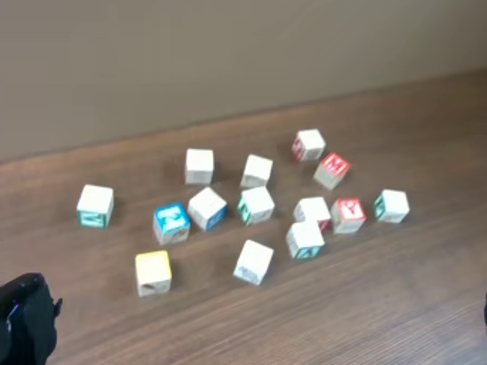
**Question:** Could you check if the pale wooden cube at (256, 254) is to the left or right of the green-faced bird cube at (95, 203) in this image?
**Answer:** right

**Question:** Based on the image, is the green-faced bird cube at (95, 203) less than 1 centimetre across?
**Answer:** no

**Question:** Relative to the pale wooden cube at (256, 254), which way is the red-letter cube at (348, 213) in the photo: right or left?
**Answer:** right

